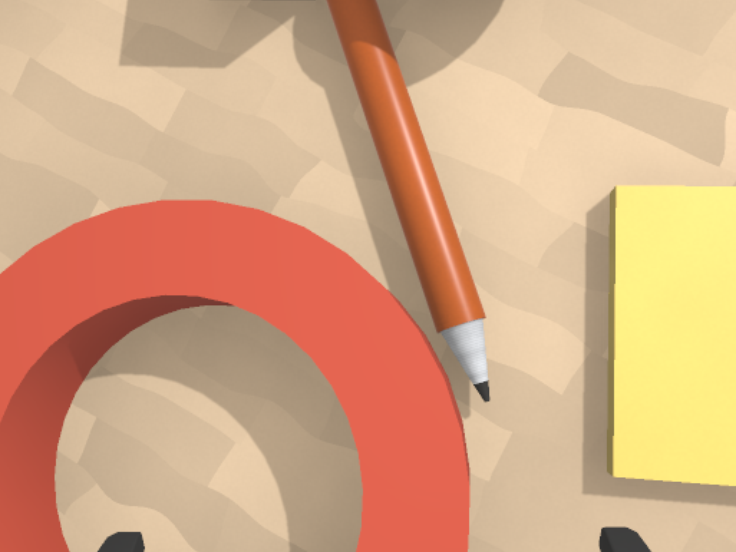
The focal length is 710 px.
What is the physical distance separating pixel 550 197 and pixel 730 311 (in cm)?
4.2

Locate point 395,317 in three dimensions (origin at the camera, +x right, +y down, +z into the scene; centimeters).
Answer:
(0.5, 0.8, 13.2)

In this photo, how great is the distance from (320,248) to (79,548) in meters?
0.091

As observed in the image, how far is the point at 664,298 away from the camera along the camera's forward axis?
0.143 metres

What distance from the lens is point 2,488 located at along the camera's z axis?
14.4 cm

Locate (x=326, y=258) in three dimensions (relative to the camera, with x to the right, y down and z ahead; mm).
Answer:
(-8, -3, 135)

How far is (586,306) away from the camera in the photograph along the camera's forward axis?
151mm

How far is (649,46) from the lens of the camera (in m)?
0.156

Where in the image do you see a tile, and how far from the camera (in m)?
(710, 336), 0.140 m

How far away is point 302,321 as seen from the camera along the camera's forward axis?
0.441 ft

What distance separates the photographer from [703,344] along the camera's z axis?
140 millimetres

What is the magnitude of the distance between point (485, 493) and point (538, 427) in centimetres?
1.8

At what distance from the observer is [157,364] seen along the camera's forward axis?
0.163m

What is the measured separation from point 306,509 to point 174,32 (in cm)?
11.7

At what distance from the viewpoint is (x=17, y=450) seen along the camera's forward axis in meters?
0.149

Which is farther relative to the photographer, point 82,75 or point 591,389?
point 82,75

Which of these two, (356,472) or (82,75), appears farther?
(82,75)

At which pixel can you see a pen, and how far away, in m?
(403,156), 0.149 m
